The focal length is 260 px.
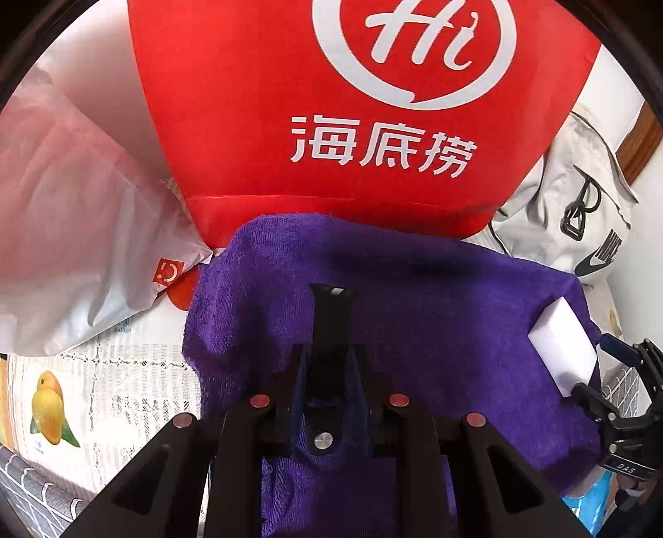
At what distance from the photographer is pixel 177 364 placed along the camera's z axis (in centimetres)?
13.5

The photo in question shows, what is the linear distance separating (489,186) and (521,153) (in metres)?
0.033

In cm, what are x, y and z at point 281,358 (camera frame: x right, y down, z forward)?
(-2.6, 4.1, 14.1)

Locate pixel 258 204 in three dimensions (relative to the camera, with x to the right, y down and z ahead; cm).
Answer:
(-4.0, -4.8, 13.8)

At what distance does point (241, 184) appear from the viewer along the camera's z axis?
4.83 inches

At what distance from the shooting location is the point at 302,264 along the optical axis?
6.03 inches

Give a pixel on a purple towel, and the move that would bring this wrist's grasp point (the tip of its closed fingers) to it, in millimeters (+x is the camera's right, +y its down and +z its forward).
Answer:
[414, 297], offset (61, -27, 39)

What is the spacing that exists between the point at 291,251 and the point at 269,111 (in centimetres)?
8.1

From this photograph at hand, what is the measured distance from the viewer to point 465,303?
0.173 metres

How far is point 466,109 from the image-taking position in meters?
0.083

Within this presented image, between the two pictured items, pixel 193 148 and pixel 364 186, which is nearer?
pixel 193 148

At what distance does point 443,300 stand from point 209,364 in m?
0.156

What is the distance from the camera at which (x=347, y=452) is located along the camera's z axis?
0.120 meters

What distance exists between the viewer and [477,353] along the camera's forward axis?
0.160 meters

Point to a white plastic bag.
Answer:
(74, 231)

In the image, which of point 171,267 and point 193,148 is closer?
point 193,148

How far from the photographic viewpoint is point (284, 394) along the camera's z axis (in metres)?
0.082

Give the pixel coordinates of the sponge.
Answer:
(563, 351)

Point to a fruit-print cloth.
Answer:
(103, 392)

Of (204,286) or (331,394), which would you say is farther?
(204,286)

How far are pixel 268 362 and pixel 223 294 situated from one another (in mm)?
46
